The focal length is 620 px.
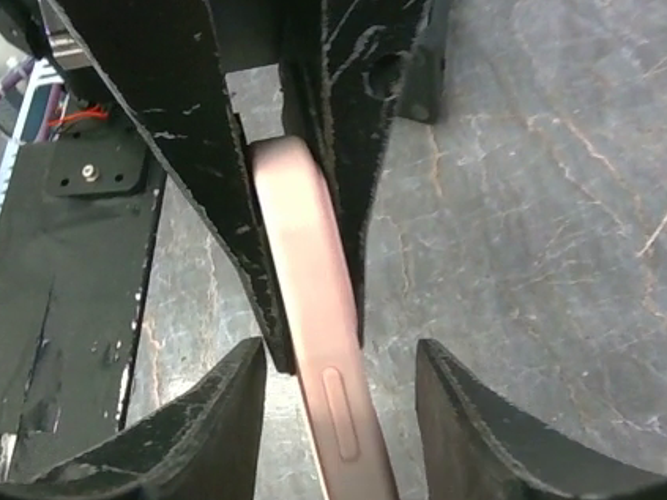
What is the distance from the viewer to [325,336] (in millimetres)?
115

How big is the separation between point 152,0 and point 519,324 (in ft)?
0.937

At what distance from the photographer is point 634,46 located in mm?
401

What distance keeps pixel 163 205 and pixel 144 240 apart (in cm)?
2.8

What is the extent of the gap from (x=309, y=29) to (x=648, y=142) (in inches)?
12.77

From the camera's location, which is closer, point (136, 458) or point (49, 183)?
point (136, 458)

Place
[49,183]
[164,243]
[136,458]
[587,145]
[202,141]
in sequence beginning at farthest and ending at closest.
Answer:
[49,183] > [164,243] > [587,145] > [202,141] > [136,458]

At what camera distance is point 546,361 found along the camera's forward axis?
31.9 centimetres

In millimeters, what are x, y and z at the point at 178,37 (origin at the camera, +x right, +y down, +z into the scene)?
(-23, -31, 91)

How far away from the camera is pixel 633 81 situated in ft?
1.275

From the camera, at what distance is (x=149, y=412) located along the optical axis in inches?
13.64

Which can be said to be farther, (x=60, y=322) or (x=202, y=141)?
(x=60, y=322)

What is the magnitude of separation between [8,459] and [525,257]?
0.314 metres

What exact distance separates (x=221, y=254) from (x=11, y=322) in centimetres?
13.9

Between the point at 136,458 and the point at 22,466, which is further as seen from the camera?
the point at 22,466

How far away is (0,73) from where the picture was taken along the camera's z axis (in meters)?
0.502

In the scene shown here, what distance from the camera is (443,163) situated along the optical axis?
1.268 feet

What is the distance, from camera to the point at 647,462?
28.8 cm

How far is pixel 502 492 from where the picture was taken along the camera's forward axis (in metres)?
0.065

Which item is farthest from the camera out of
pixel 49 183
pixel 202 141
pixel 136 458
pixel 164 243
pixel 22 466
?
pixel 49 183

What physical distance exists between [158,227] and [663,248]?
0.304 m

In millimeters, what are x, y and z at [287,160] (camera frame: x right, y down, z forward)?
(-9, -17, 118)

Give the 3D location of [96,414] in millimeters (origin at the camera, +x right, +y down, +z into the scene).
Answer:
(-135, 94, 351)
